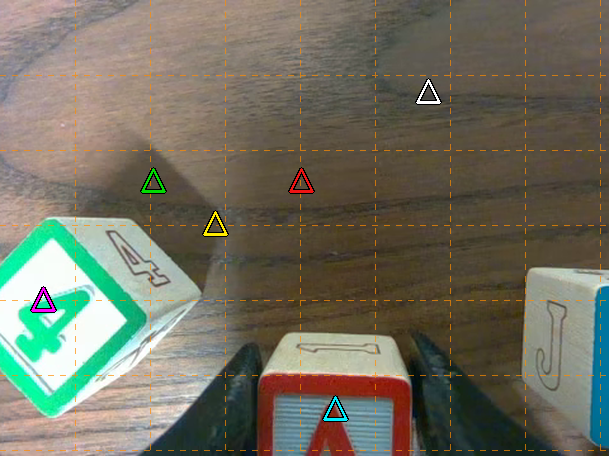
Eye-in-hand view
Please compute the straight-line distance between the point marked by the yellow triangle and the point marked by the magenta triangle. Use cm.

4.3 cm

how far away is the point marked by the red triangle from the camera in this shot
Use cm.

11.0 cm

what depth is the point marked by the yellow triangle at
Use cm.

11.3 cm

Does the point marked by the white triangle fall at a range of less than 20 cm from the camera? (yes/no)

Yes

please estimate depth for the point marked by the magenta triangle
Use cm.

8.5 cm

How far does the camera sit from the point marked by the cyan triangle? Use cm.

7.4 cm

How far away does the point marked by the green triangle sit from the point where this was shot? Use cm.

11.5 cm

